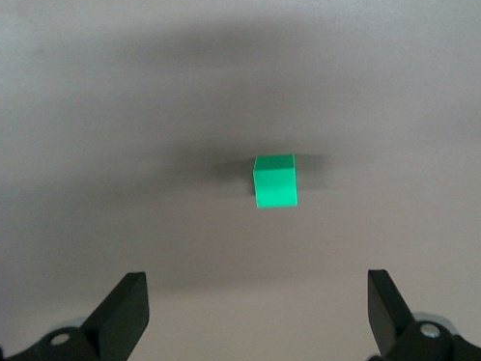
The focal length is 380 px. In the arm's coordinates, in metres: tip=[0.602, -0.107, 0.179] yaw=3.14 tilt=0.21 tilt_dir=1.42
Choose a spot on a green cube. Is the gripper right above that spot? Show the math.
Green cube: at (273, 171)
Going straight down, the gripper lands at: (275, 141)
Gap right in the picture ≈ -0.001 m
Gap up in the picture ≈ -0.017 m
Picture right, in the arm's axes = (cos(yaw), sin(yaw)) = (cos(3.14), sin(3.14)) = (-1.000, 0.002)
Picture up, in the arm's axes = (-sin(yaw), cos(yaw)) = (-0.002, -1.000)
Move = gap right × picture right + gap up × picture up = -0.001 × (-1.000, 0.002) + (-0.017) × (-0.002, -1.000) = (0.001, 0.017) m
Goal = tip + move = (0.602, -0.107) + (0.001, 0.017) = (0.603, -0.090) m
Length of the move = √(0.001² + 0.017²) = 0.017 m
Lined up (within 0.02 m)? 0.017 < 0.02, so yes
